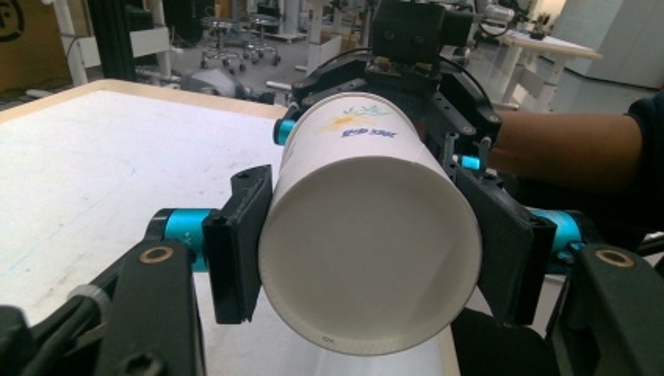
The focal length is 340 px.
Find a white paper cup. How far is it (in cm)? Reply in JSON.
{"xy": [370, 256], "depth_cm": 8.3}
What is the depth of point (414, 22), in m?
0.192
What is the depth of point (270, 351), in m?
0.208
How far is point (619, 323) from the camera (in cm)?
5.2
